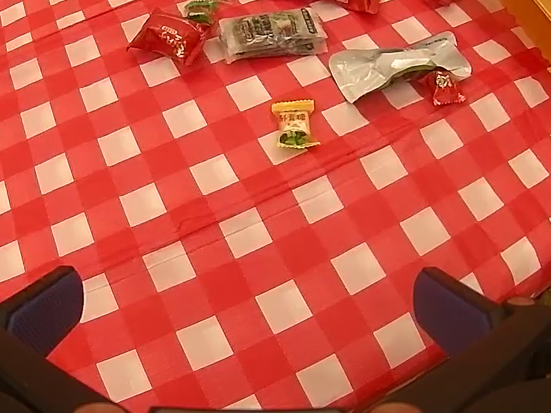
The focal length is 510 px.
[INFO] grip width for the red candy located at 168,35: 1.4in
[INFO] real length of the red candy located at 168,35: 2.1in
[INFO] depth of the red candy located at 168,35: 16.0in
